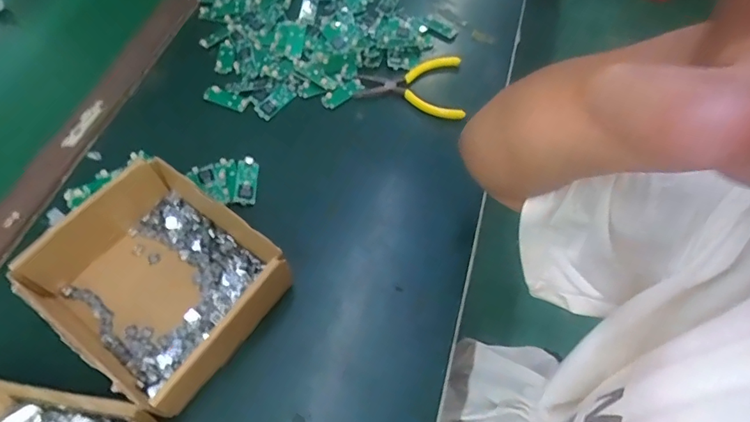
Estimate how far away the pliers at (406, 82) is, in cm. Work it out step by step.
Opposite edges: (358, 75), (456, 67)
Actual span parallel to the image plane ≈ 11.0 cm
Span in pixels = √((456 − 358)² + (75 − 67)²) = 98 px
Focal length ≈ 490 px
Depth = focal length × actual span ÷ span in pixels = 490 × 11.0 ÷ 98 = 55.0 cm
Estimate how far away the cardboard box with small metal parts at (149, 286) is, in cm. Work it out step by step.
Opposite edges: (69, 212), (230, 358)
Actual span parallel to the image plane ≈ 17.8 cm
Span in pixels = √((230 − 69)² + (358 − 212)²) = 217 px
Depth = focal length × actual span ÷ span in pixels = 490 × 17.8 ÷ 217 = 40.2 cm
